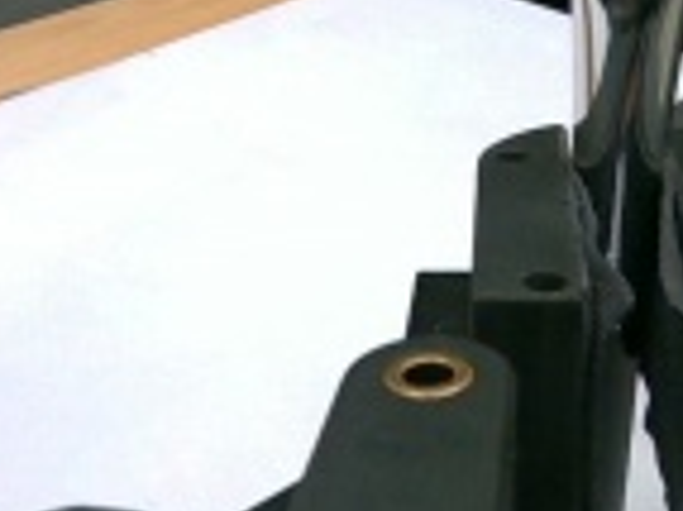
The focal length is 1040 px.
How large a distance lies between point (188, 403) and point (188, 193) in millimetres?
118

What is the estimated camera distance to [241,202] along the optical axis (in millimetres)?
396

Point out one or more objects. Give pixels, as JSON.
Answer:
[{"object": "makeup brush", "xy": [632, 50]}]

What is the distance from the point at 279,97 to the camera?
473 millimetres

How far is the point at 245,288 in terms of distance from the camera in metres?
0.350

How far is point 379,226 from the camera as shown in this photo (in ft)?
1.271

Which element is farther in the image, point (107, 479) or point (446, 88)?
point (446, 88)

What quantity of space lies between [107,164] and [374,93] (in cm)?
12.8

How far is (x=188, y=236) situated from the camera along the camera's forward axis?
0.376m

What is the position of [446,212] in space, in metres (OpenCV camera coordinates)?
(0.041, -0.016, 0.396)

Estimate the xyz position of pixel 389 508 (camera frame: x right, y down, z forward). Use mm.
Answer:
(3, 15, 63)

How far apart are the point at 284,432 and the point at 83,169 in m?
0.162

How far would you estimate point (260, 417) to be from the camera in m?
0.299

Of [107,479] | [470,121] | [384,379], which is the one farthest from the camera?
[470,121]

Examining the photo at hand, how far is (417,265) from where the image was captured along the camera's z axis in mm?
365

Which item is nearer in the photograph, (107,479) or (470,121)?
(107,479)

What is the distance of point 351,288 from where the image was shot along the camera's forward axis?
35.2 centimetres

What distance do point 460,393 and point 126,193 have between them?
1.107 ft
